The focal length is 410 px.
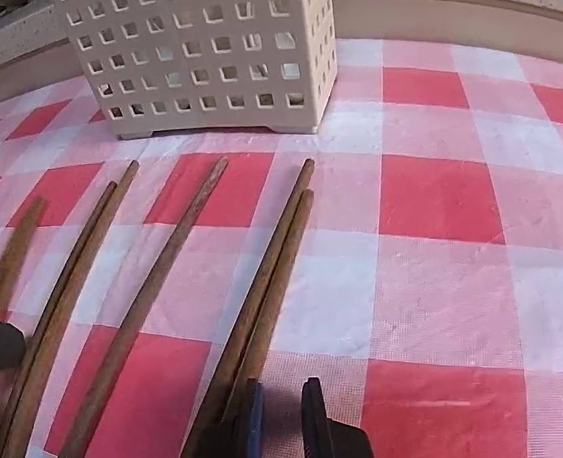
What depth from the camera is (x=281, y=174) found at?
0.209 meters

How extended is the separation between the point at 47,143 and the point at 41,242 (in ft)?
0.441

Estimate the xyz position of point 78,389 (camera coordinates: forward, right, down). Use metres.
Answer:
(0.138, -0.080, 0.060)

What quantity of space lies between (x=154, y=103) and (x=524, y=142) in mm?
221

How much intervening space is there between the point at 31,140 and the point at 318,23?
0.261 m

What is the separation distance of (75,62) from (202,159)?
27.2 cm

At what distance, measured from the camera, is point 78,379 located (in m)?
0.142

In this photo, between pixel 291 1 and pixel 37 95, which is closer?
pixel 291 1

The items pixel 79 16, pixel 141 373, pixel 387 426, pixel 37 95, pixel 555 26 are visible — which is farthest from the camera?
pixel 37 95

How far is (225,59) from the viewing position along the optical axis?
0.678ft

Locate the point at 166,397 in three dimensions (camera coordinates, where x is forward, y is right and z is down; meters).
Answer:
(0.133, -0.041, 0.058)

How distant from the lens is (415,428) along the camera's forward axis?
0.113m

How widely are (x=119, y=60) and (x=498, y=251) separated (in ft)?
0.739

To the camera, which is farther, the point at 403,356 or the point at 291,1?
the point at 291,1

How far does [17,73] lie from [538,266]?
20.76 inches

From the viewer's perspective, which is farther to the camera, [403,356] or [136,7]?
[136,7]

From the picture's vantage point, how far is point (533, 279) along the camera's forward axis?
0.145 metres

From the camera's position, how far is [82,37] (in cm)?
20.9

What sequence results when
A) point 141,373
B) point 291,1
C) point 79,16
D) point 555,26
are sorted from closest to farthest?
1. point 141,373
2. point 291,1
3. point 79,16
4. point 555,26

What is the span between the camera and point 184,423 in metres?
0.125

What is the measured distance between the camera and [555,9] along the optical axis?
24.1 centimetres

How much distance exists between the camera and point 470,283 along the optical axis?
148 millimetres

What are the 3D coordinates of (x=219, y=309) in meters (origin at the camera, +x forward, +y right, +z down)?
(0.157, -0.024, 0.031)
